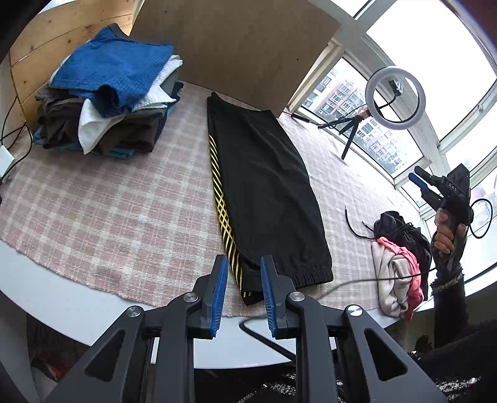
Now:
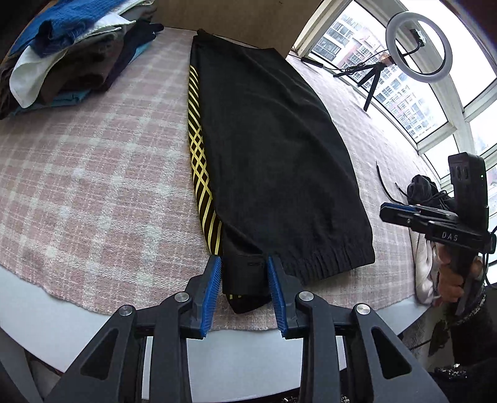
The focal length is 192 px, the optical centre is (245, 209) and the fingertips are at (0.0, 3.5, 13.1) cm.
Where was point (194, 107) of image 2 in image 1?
[216, 176]
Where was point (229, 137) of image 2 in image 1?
[240, 201]
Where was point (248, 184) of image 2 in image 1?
[252, 232]
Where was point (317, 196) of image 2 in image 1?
[295, 238]
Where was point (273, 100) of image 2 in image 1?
[267, 167]
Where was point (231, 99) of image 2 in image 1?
[240, 170]
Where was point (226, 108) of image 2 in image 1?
[237, 178]
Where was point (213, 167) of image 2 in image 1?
[232, 222]
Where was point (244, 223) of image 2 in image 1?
[251, 253]
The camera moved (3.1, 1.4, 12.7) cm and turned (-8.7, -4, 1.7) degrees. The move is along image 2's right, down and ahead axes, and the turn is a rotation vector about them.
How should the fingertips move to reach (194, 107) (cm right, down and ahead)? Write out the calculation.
In image 1: (216, 176)
Lens distortion: too large to triangulate
Depth by eye ≈ 19.9 cm
Right of the camera ≈ -6.1 cm
Down from the camera ≈ -12.3 cm
From the fingertips = (right, down, depth) − fingertips = (-6.1, -12.3, 19.9) − (0.0, 3.5, 13.1) = (-6.1, -15.8, 6.8) cm
Between the fingers? no
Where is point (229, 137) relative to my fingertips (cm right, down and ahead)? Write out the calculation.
In image 1: (240, 201)
Lens distortion: too large to triangulate
Depth by eye ≈ 19.3 cm
Right of the camera ≈ -1.7 cm
Down from the camera ≈ -7.7 cm
From the fingertips = (right, down, depth) − fingertips = (-1.7, -7.7, 19.3) − (0.0, 3.5, 13.1) = (-1.7, -11.2, 6.2) cm
Between the fingers? no
